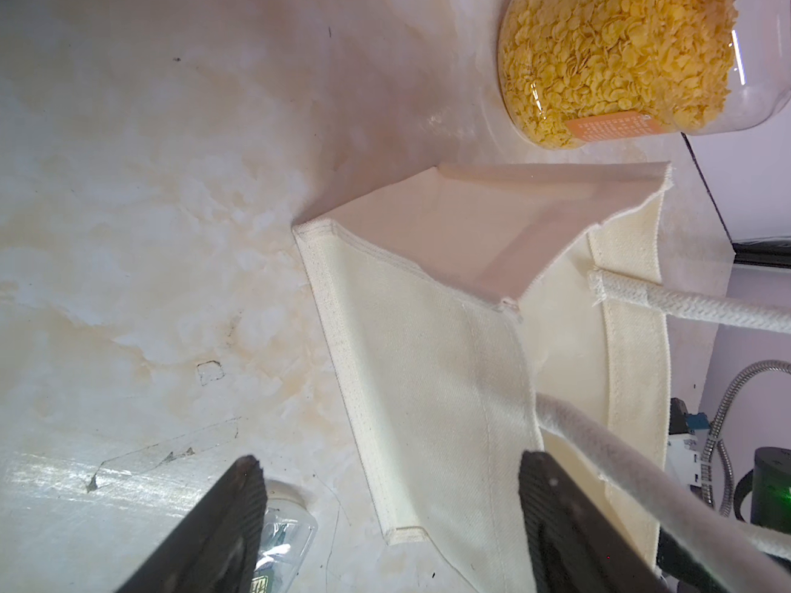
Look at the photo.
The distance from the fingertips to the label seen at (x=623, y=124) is 29.8 centimeters.
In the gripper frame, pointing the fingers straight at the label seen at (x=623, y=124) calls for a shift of 17.2 centimeters to the right and 3.3 centimeters up.
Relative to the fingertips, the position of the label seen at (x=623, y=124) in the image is higher.
